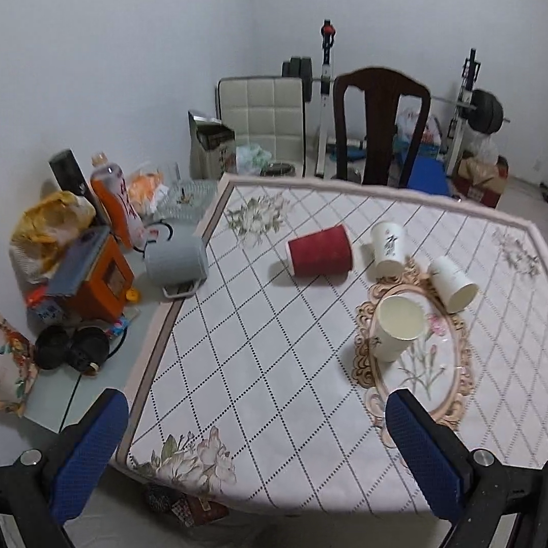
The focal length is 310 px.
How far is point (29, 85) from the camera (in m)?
0.371
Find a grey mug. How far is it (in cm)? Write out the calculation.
Position in the image: (175, 263)
Opposite edges: (146, 273), (207, 260)
Size in the image = √((207 - 146)² + (273 - 260)²) = 62 px
Real size ≈ 10.9 cm
Distance = focal length · real size / size in the image = 310 · 10.9 / 62 = 54.5 cm
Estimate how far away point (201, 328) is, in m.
0.515
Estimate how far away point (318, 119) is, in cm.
203.3
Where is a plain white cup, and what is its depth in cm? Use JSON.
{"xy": [455, 288], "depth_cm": 44.6}
